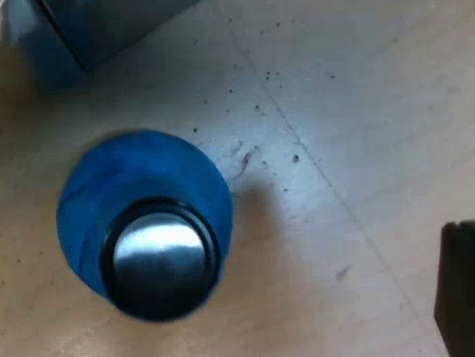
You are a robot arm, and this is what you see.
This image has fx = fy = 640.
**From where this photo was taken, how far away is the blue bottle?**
Roughly 123 millimeters.

